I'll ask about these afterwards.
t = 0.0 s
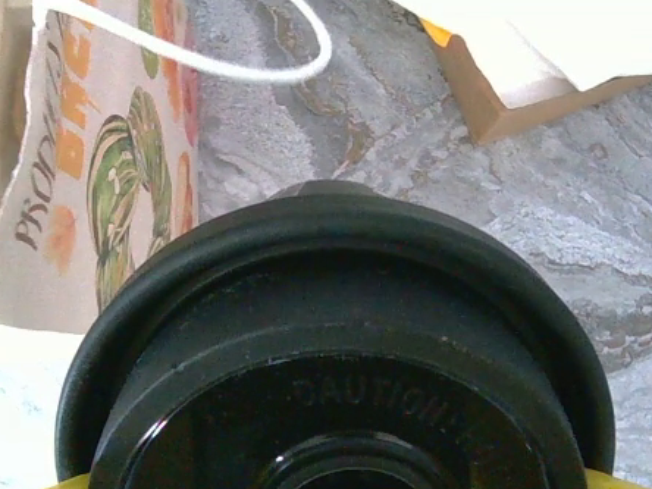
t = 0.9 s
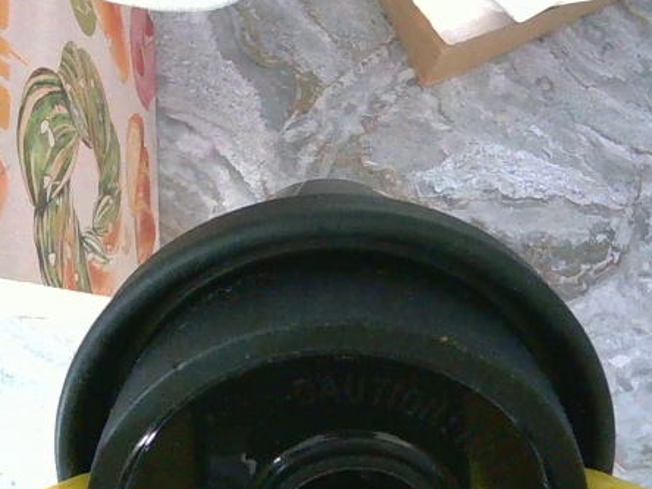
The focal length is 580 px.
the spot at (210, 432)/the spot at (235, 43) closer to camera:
spot at (210, 432)
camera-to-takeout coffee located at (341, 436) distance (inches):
2.8
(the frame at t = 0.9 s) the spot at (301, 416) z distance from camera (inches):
2.8
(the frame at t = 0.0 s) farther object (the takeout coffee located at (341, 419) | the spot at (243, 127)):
spot at (243, 127)
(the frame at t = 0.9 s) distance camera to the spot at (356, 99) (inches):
16.5
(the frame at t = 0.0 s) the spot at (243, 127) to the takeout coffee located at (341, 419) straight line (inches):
14.1
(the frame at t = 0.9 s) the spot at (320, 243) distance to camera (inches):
3.1
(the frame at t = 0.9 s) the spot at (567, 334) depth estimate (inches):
3.3
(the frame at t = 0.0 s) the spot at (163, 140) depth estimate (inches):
12.2
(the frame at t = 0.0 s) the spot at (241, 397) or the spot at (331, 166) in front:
spot at (241, 397)
